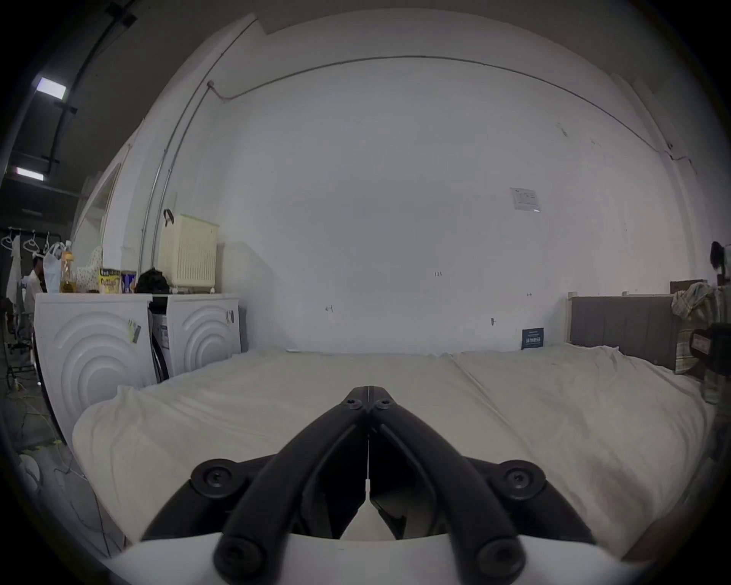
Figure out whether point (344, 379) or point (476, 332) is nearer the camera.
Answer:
point (344, 379)
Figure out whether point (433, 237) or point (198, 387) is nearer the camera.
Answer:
point (198, 387)
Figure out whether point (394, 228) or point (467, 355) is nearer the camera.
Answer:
point (467, 355)
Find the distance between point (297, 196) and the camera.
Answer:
Its depth is about 1.348 m.
